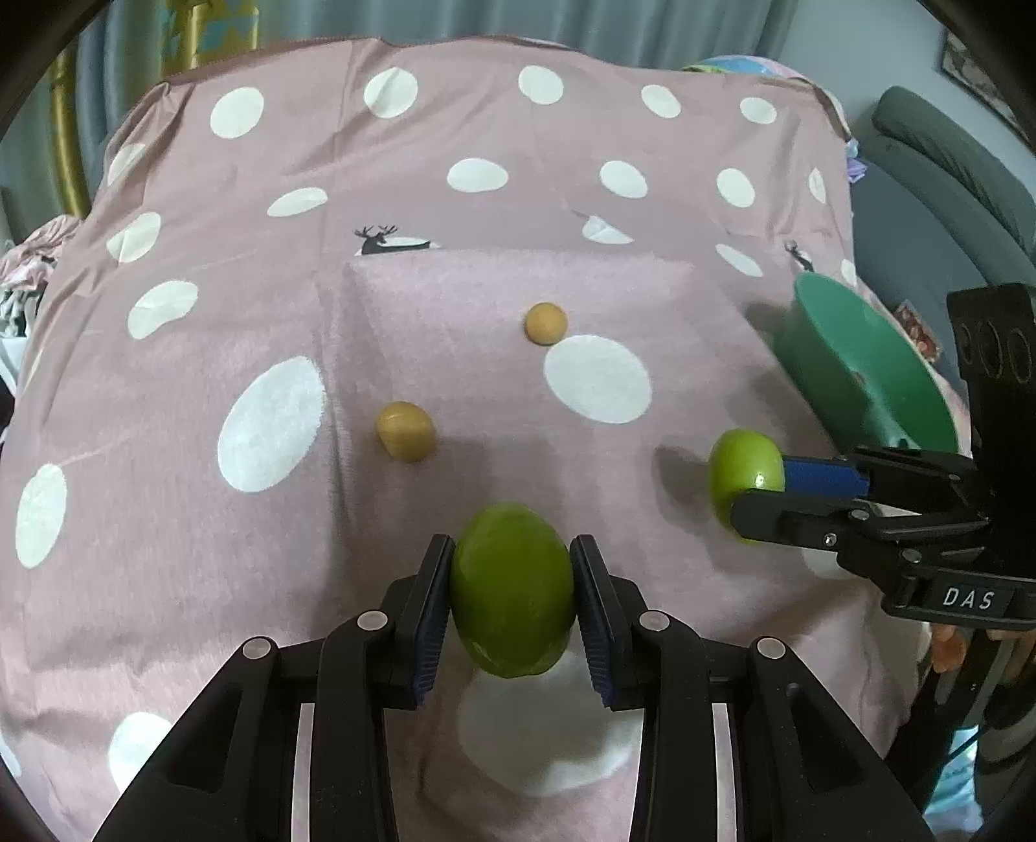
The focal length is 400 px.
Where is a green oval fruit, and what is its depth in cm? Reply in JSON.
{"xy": [512, 592], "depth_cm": 9.1}
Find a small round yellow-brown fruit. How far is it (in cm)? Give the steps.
Pixel: (405, 425)
Endpoints: (392, 403), (420, 459)
Size in the image = sqrt((420 - 392)^2 + (459 - 403)^2) = 63 px
Real size ≈ 2.9 cm
Depth = focal length * real size / size in the image = 400 * 2.9 / 63 = 18.4 cm
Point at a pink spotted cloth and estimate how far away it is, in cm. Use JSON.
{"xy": [199, 486], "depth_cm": 14.7}
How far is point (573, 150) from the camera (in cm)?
41.4
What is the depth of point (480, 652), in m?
0.092
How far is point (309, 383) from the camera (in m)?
0.163
